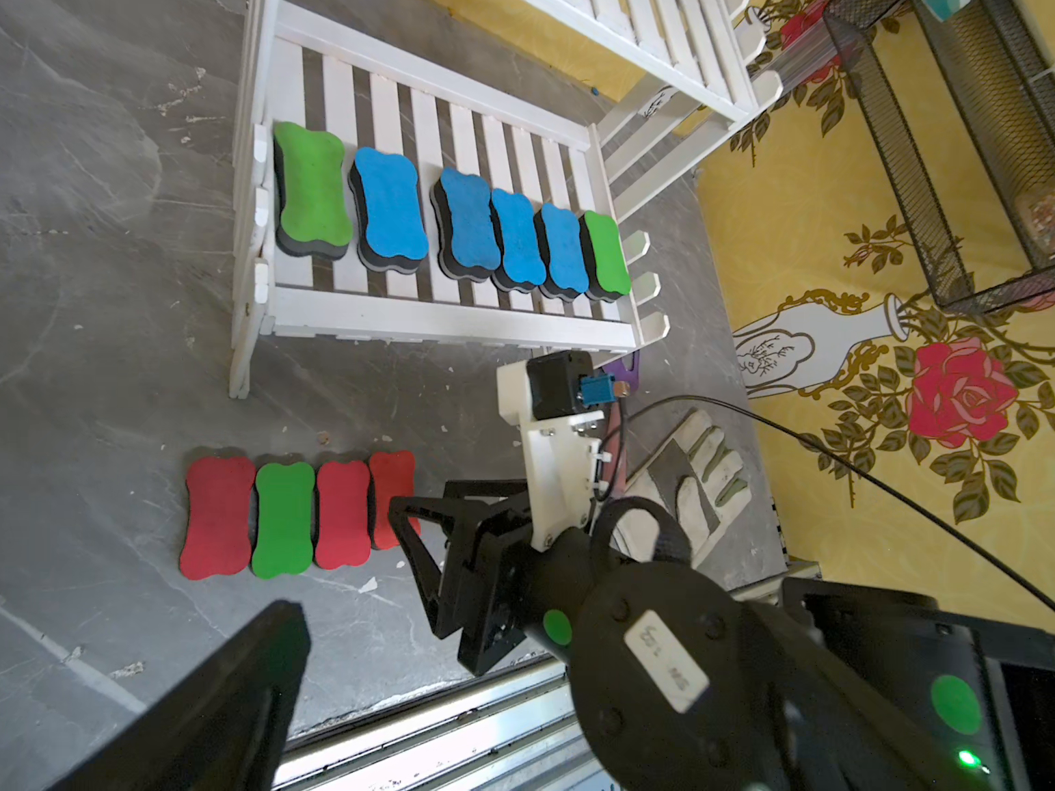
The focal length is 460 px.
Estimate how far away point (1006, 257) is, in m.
0.552
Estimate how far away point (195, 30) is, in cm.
40.2
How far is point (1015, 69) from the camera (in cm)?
49.4
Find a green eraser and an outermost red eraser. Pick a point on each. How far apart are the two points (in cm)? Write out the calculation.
Green eraser: pixel (308, 154), depth ≈ 25.8 cm
Outermost red eraser: pixel (221, 478), depth ≈ 30.7 cm
Offset in the image plane ≈ 20.0 cm
Depth offset = 30.7 - 25.8 = 4.9 cm
Distance = √(offset in the image plane² + depth offset²) = √(20.0² + 4.9²) = 20.6 cm
